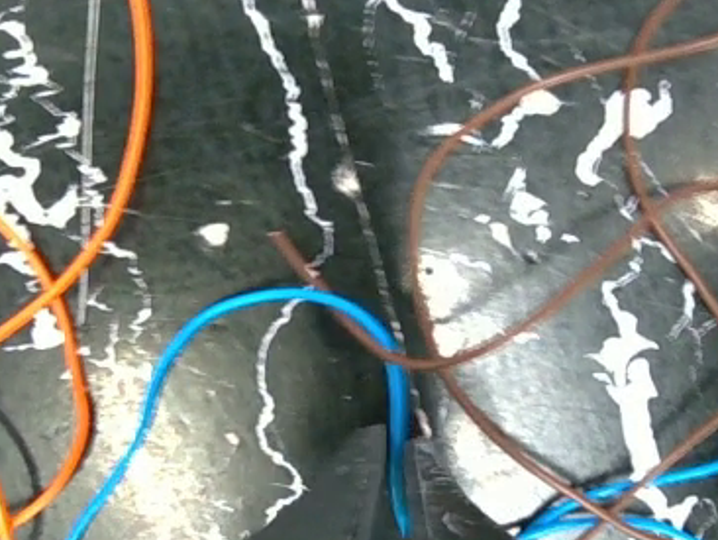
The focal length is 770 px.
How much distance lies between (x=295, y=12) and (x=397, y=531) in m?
0.102

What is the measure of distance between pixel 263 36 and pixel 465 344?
0.069 metres

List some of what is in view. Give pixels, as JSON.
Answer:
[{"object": "brown cable", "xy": [650, 213]}, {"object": "blue cable", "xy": [220, 307]}, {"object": "orange cable", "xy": [69, 372]}]

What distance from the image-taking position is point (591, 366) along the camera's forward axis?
150 millimetres

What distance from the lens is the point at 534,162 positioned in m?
0.149

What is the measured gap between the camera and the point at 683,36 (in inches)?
5.84

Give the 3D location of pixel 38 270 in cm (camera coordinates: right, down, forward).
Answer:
(-5.9, 0.0, 14.5)

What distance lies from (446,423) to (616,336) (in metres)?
0.038

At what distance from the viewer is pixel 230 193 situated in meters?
0.148

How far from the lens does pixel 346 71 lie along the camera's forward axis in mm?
148

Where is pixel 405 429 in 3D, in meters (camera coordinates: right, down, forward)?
(0.009, 0.032, 0.150)

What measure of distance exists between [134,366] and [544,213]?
3.33 inches

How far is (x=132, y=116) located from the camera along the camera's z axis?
147 mm

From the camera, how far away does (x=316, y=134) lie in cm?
14.8

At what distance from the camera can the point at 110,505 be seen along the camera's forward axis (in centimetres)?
14.9
